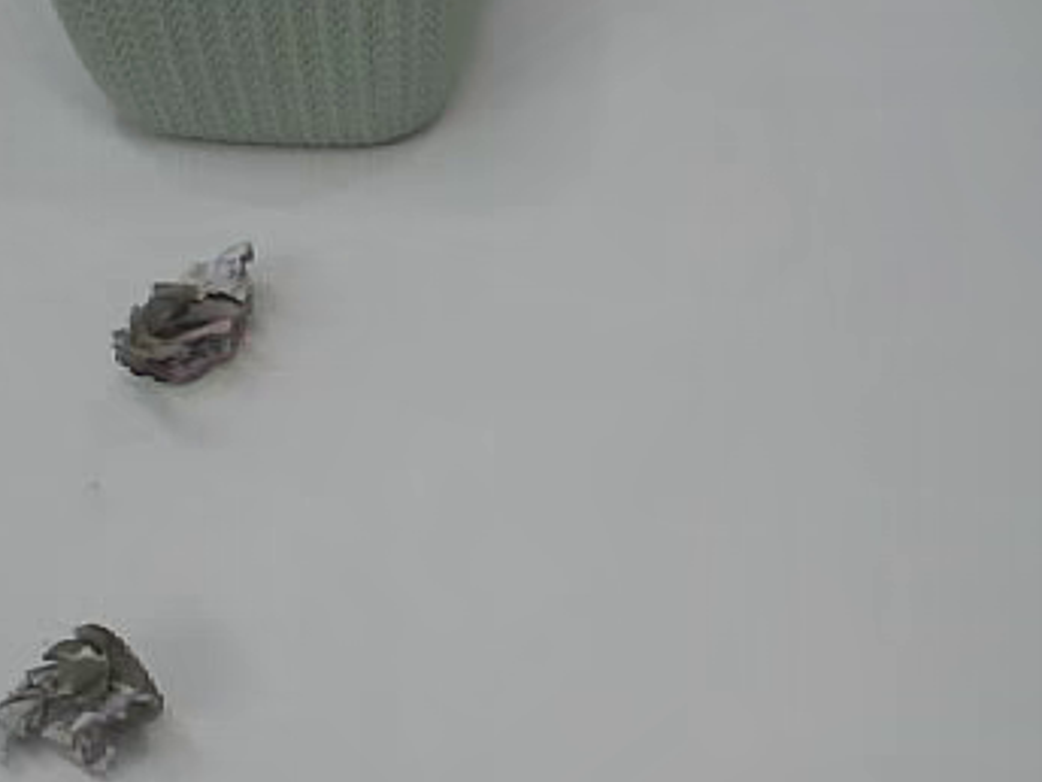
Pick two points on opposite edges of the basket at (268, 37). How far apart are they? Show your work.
Real size ≈ 13.4 cm
Edge pixels: (68, 31), (474, 31)
Apparent size = 474 - 68 = 406 px
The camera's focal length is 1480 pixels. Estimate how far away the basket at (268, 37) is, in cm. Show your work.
Depth = focal length × real size / apparent size = 1480 × 13.4 / 406 = 48.8 cm
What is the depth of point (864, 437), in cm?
44.2
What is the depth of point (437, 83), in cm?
51.3
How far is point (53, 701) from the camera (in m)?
0.368
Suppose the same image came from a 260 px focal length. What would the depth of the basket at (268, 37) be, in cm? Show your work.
Depth = focal length × real size / apparent size = 260 × 13.4 / 406 = 8.6 cm
